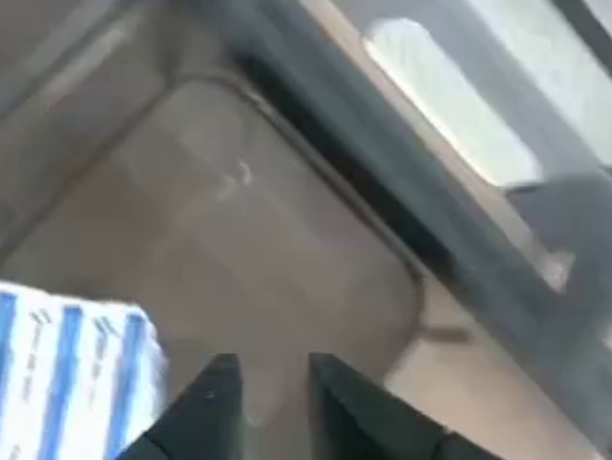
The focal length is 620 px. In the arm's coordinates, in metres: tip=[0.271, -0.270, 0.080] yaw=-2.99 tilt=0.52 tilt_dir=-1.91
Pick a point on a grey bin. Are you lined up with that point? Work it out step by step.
Grey bin: at (287, 191)
Going straight down, the gripper lands at: (190, 370)
Error right in the image ≈ 0.032 m
Error up in the image ≈ 0.057 m
Image right, in the arm's axes = (cos(yaw), sin(yaw)) = (cos(-2.99), sin(-2.99)) = (-0.989, -0.151)
Image up, in the arm's axes = (-sin(yaw), cos(yaw)) = (0.151, -0.989)
Move = error right × image right + error up × image up = 0.032 × (-0.989, -0.151) + 0.057 × (0.151, -0.989) = (-0.023, -0.061) m
Goal = tip + move = (0.271, -0.270) + (-0.023, -0.061) = (0.248, -0.331) m
Distance to move = √((-0.023)² + (-0.061)²) = 0.065 m
Lined up (within 0.02 m)? 0.065 ≥ 0.02, so no
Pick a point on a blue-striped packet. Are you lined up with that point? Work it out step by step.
Blue-striped packet: at (46, 417)
Going straight down, the gripper lands at: (190, 370)
Error right in the image ≈ -0.041 m
Error up in the image ≈ -0.012 m
Image right, in the arm's axes = (cos(yaw), sin(yaw)) = (cos(-2.99), sin(-2.99)) = (-0.989, -0.151)
Image up, in the arm's axes = (-sin(yaw), cos(yaw)) = (0.151, -0.989)
Move = error right × image right + error up × image up = -0.041 × (-0.989, -0.151) + (-0.012) × (0.151, -0.989) = (0.039, 0.018) m
Goal = tip + move = (0.271, -0.270) + (0.039, 0.018) = (0.310, -0.252) m
Distance to move = √(0.039² + 0.018²) = 0.043 m
Lined up (within 0.02 m)? 0.043 ≥ 0.02, so no
